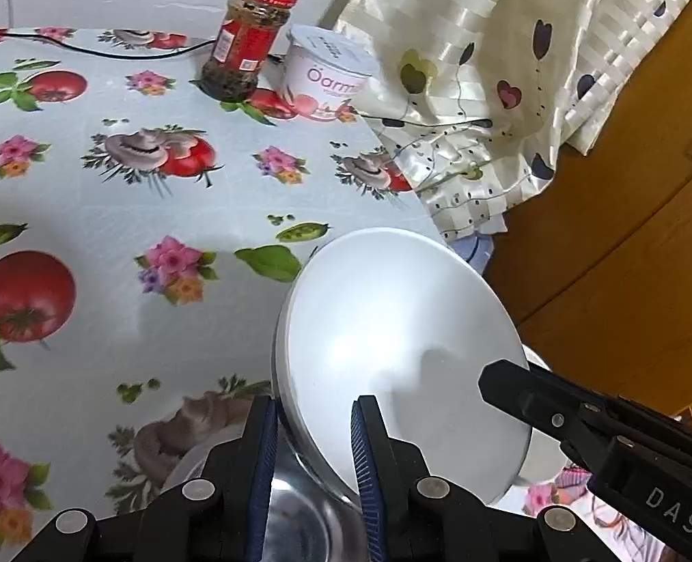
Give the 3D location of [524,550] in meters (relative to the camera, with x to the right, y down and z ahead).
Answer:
(0.036, 0.051, 0.063)

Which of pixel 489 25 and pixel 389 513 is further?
pixel 489 25

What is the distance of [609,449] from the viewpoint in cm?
10.8

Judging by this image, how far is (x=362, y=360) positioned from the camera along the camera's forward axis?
0.563ft

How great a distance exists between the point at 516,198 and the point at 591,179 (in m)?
0.403

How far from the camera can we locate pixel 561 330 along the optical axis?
94.2 centimetres

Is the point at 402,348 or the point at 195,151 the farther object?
the point at 195,151

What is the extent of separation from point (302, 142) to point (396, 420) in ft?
1.125

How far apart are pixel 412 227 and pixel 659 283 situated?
0.694 meters

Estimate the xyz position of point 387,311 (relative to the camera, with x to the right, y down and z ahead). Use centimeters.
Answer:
(1.8, 1.3, 17.6)

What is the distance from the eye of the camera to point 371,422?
0.334 feet

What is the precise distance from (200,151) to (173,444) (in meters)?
0.255

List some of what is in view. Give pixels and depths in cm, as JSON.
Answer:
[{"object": "white bowl", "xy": [399, 363], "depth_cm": 18.0}, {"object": "yoghurt tub", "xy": [327, 73], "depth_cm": 42.2}, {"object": "curtain", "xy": [518, 15], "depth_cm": 54.1}, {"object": "red-lidded jar", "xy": [245, 42], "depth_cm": 36.2}]

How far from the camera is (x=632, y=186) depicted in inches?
30.41

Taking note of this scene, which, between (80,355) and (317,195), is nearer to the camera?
(80,355)

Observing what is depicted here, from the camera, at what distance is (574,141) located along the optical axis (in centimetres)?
86.1

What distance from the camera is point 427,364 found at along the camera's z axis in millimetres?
182

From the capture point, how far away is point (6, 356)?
6.89 inches
